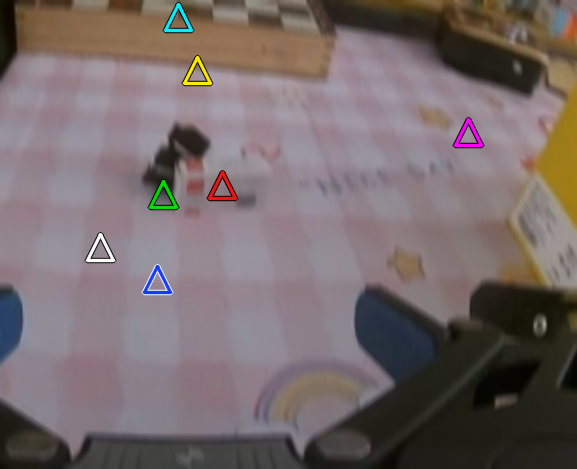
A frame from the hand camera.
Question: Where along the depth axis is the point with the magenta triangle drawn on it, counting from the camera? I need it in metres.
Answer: 0.466m

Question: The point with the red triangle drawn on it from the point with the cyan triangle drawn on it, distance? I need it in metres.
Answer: 0.191m

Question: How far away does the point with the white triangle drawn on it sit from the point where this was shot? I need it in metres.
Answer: 0.279m

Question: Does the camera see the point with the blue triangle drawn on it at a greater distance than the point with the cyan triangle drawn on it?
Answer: no

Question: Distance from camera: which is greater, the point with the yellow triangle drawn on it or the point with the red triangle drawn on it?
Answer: the point with the yellow triangle drawn on it

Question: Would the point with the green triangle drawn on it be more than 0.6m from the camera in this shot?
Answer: no

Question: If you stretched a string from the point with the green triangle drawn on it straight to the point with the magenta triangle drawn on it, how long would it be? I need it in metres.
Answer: 0.294m

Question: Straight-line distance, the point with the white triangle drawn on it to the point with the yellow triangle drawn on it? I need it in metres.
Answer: 0.221m

